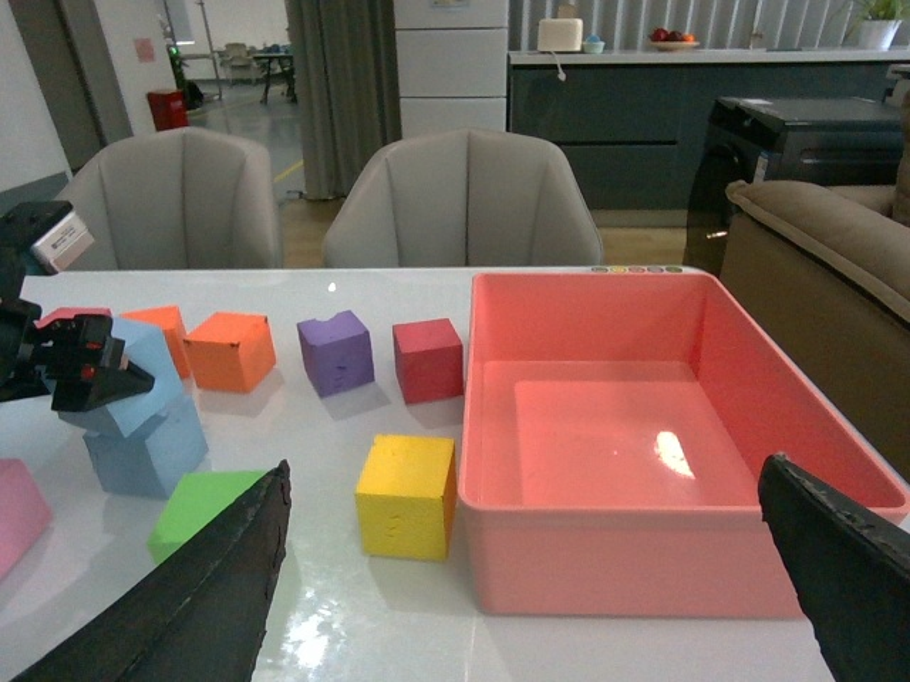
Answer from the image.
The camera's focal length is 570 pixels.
end effector approach distance the blue block seen at (144, 465) (m) = 0.26
fingertips → the yellow cube seen at (405, 489) (m) = 0.29
the blue block seen at (144, 465) left-right relation to gripper = left
